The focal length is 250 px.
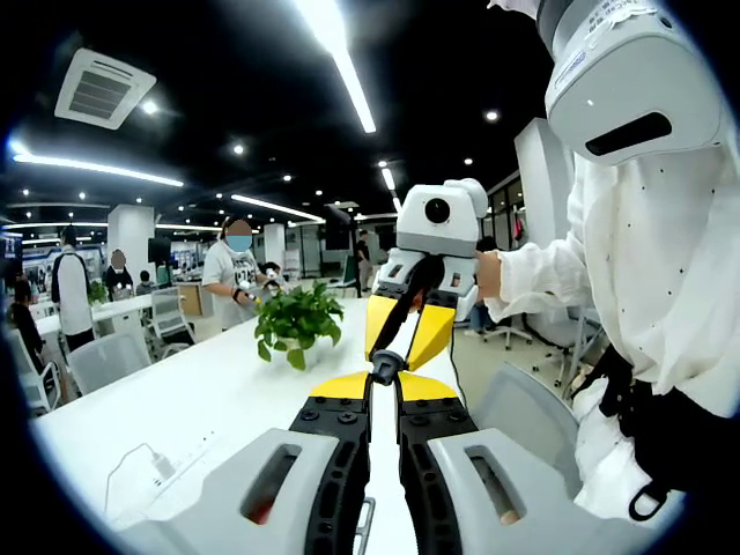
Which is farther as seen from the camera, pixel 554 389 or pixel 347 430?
pixel 554 389

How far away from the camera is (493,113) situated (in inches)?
96.36

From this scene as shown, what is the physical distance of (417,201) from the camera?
0.700 feet

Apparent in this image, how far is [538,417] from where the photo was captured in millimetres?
301

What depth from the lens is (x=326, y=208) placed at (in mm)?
2180

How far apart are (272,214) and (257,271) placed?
4588 mm

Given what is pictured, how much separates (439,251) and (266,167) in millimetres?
4809

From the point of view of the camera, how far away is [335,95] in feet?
7.64

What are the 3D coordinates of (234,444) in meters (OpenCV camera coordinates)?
(-0.332, 0.399, 0.375)

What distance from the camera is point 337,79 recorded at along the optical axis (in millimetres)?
2033

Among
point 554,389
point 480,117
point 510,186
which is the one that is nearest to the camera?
point 554,389

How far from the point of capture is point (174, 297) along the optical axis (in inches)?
93.39

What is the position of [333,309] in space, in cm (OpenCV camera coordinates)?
(-16.1, 13.8, 83.6)

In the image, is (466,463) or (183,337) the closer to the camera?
(466,463)

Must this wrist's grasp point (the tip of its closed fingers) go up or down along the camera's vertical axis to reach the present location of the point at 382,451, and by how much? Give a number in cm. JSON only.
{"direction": "down", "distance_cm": 31.9}

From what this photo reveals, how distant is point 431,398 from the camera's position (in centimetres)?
8.4

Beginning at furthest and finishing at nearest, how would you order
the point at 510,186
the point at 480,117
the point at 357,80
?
the point at 510,186 → the point at 480,117 → the point at 357,80

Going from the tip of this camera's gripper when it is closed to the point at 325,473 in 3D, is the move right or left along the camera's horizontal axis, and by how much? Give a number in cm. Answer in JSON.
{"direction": "left", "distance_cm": 1.7}

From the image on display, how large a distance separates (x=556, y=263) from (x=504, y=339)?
2.60 meters

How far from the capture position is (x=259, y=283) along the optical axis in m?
1.70

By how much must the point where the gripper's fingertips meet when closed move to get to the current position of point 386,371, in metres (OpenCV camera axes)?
(0.000, -0.005, 0.004)

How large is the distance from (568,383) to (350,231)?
2282 mm

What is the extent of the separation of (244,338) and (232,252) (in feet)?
2.55

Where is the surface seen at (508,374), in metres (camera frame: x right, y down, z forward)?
(0.274, 0.223, 0.436)

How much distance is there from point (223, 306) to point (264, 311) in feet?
3.25

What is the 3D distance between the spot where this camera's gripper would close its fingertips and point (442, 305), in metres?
0.07

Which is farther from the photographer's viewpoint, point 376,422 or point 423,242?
point 376,422
